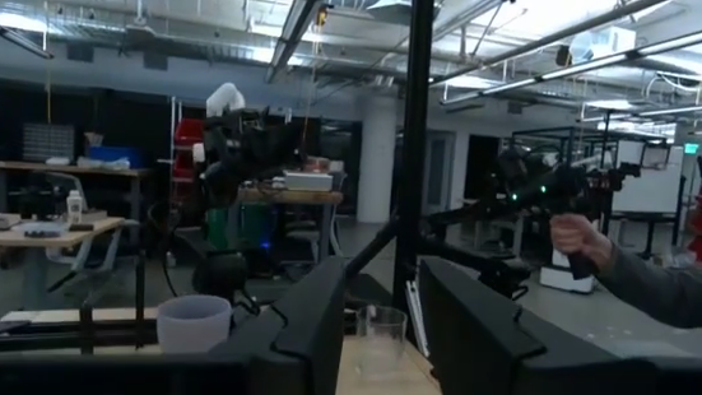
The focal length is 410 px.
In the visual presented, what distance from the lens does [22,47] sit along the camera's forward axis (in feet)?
13.26

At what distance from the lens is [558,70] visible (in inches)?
162.96

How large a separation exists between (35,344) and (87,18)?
14.044 ft

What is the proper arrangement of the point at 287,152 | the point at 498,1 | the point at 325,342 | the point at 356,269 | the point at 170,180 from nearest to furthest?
the point at 325,342 → the point at 287,152 → the point at 356,269 → the point at 498,1 → the point at 170,180

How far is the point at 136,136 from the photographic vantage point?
3661 mm

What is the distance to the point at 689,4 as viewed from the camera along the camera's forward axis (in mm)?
3323

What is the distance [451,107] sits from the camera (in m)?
4.38

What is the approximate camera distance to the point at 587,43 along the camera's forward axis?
12.702 ft

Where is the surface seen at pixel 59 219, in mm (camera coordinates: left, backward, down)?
(1442, -2022, 110)

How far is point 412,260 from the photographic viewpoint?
0.79 m

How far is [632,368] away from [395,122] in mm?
4915

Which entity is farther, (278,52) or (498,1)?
(278,52)

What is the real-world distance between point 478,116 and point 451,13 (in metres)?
1.30

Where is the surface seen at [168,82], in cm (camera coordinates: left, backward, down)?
(192.0, -436.6, -121.4)

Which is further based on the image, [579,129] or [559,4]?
[579,129]

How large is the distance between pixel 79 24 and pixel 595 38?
487.1cm

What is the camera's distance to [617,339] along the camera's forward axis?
2.70m

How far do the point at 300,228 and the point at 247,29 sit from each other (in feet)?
7.82

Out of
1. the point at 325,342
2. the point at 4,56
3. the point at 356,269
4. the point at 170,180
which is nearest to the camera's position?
the point at 325,342

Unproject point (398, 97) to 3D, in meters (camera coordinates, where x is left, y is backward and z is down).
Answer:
(-0.556, -4.891, -1.176)

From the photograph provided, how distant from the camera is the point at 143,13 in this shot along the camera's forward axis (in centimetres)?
386.3

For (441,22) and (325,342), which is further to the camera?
(441,22)

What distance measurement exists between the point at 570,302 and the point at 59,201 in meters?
3.67
